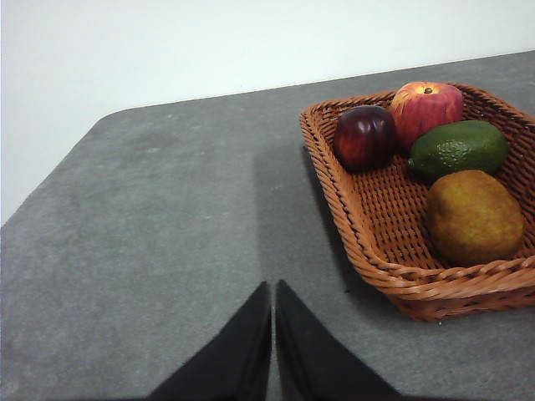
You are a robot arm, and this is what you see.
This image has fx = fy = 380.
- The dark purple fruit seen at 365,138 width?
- About 0.061 m
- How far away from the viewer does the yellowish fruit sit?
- About 0.240 m
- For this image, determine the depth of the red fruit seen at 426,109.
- About 0.355 m
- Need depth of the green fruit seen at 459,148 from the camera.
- About 0.318 m
